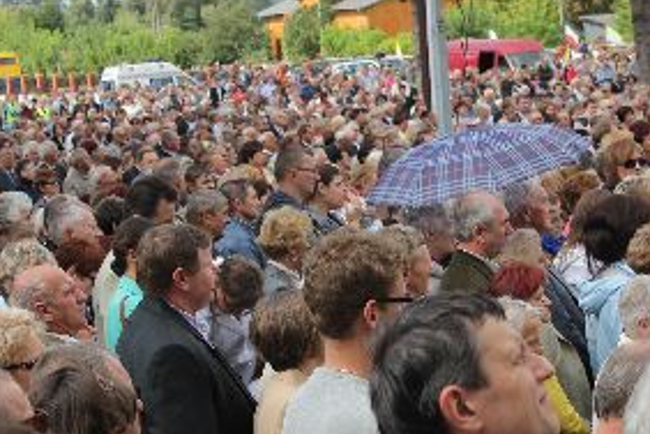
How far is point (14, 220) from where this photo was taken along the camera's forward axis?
10.7 metres

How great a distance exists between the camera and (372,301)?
4970 millimetres

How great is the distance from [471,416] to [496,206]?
4315 mm

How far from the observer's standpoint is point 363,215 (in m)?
12.0

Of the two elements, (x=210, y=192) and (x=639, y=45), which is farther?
(x=639, y=45)

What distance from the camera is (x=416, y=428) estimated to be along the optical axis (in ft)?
11.4

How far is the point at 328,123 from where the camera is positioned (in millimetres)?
23471

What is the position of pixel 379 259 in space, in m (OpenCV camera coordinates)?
(0.16, 0.12, 5.03)

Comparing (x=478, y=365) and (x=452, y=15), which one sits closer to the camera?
(x=478, y=365)

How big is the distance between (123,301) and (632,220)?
227 cm

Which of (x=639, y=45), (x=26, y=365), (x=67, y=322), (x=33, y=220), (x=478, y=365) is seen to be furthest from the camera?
(x=639, y=45)

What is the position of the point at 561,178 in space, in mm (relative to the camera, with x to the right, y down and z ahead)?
(1405, -228, 10346)

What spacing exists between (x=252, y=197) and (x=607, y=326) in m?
4.16

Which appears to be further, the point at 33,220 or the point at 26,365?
the point at 33,220

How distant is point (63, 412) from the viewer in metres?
4.29

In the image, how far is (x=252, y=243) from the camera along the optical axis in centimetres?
984

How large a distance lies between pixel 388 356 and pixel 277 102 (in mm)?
38464

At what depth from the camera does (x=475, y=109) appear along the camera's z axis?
2938 cm

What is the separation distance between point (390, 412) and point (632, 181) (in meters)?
5.73

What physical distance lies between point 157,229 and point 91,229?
7.11 ft

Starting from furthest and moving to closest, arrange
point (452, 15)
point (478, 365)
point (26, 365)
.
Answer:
point (452, 15) → point (26, 365) → point (478, 365)

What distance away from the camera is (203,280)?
6476 millimetres

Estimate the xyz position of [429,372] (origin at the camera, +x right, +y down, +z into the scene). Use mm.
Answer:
(210, 312, 3491)
